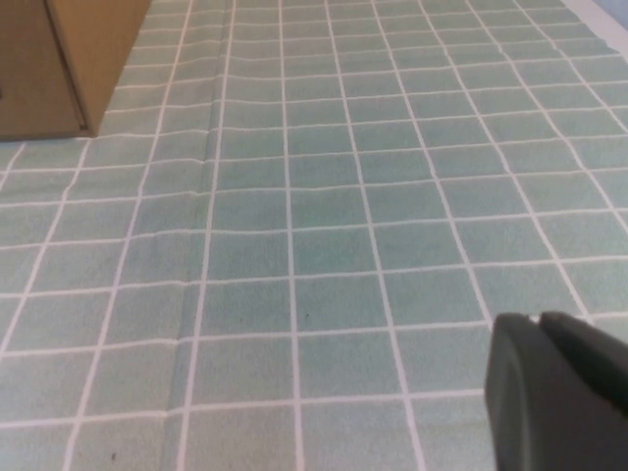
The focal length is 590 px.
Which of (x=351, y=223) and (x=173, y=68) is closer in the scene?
(x=351, y=223)

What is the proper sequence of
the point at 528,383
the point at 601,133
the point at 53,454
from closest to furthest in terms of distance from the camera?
the point at 528,383 < the point at 53,454 < the point at 601,133

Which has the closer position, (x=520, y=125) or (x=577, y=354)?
(x=577, y=354)

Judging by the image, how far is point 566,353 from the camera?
9.5cm

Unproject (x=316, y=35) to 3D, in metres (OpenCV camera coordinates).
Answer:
(0.009, -0.187, 0.537)

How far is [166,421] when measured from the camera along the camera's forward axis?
252 mm

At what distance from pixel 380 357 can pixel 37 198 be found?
0.784 ft

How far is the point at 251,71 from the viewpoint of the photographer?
1.610 ft

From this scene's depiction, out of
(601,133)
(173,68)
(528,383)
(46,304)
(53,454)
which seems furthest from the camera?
(173,68)

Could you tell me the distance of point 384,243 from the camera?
32.8 cm

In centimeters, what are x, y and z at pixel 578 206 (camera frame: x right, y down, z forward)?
(15.7, -2.1, 34.6)

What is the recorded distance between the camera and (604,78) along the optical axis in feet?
1.495

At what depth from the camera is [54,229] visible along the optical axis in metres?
0.350

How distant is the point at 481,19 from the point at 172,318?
417 mm

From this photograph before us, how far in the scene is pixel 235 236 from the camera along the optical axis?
0.338 m

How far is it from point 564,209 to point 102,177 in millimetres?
285

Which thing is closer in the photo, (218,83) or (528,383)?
(528,383)

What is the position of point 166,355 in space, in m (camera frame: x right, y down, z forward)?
(-0.065, 0.053, 0.277)

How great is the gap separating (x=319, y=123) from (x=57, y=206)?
7.25 inches

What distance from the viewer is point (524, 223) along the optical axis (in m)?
0.336

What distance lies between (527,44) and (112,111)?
34.4 centimetres

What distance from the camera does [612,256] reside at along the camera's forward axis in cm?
31.4

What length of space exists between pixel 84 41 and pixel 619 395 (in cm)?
42.0
